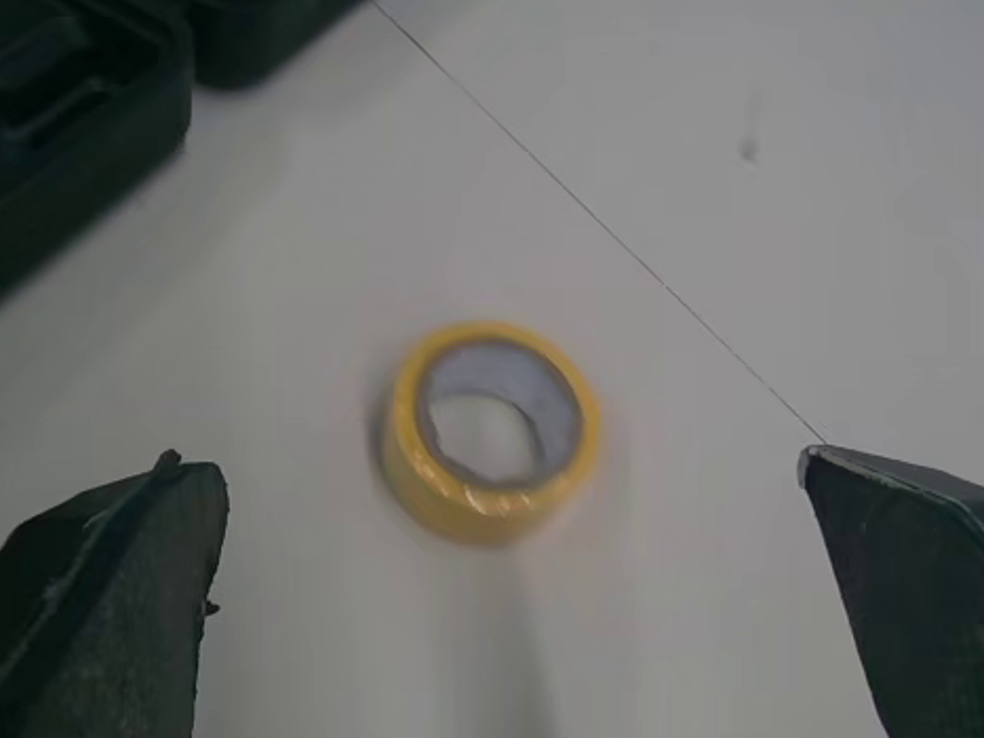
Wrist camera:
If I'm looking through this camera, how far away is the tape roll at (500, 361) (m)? approximately 0.167 meters
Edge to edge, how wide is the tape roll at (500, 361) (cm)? approximately 4.2 centimeters
